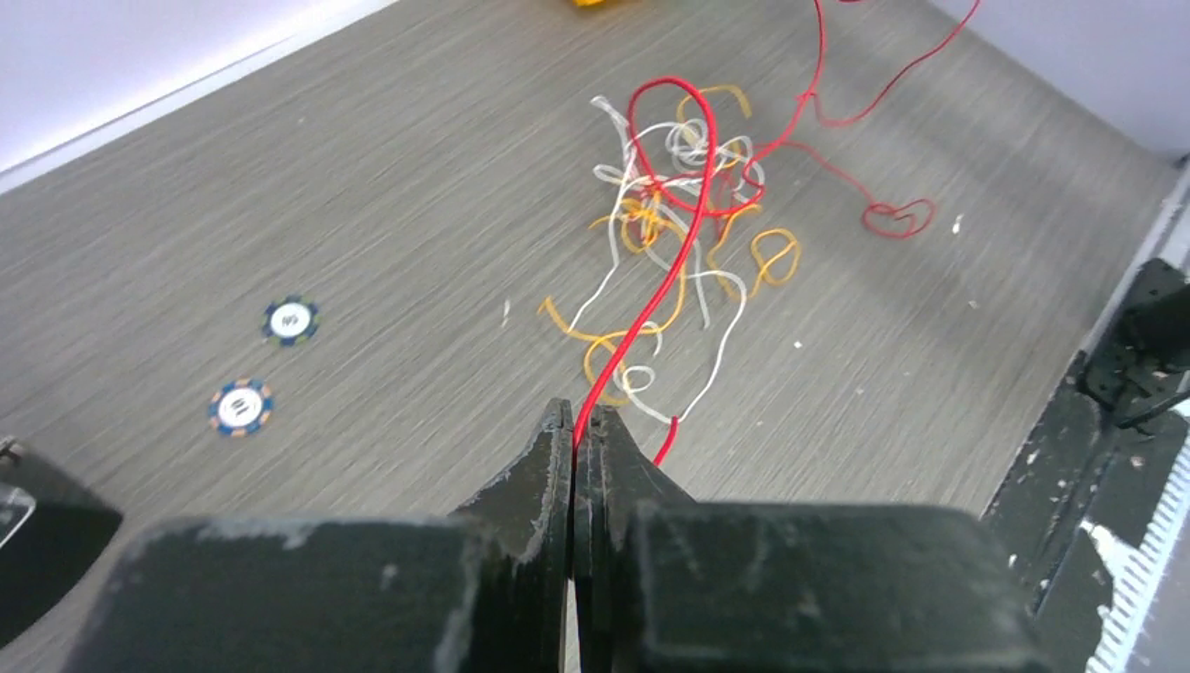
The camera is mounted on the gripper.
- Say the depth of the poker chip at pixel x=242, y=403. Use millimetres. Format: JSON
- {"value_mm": 417}
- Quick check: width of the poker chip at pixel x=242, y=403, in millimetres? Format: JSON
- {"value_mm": 40}
